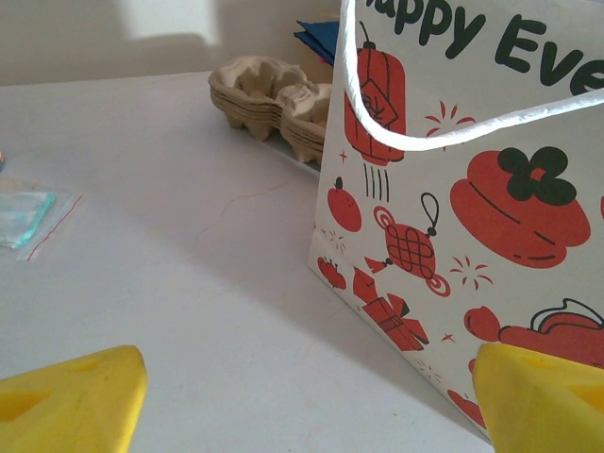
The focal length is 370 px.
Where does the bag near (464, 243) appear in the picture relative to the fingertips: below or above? above
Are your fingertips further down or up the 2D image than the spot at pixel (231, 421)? up
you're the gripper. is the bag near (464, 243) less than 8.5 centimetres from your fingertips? no
